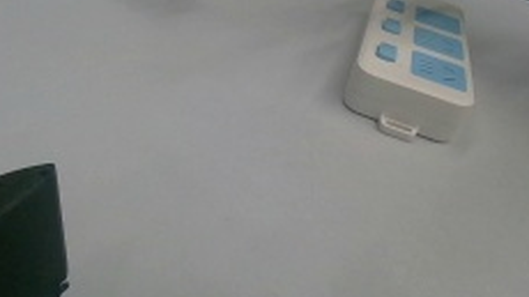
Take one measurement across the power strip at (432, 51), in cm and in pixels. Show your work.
Actual size ≈ 7.0 cm
Opposite edges: (366, 29), (470, 65)
Apparent size = sqrt((470 - 366)^2 + (65 - 29)^2) = 110 px
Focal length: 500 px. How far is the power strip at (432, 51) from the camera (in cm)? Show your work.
Depth = focal length * actual size / apparent size = 500 * 7.0 / 110 = 31.8 cm
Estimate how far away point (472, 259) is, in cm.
23.1
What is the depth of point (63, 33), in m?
0.30
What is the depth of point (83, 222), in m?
0.20
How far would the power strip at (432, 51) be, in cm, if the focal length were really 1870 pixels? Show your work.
Depth = focal length * actual size / apparent size = 1870 * 7.0 / 110 = 119.0 cm
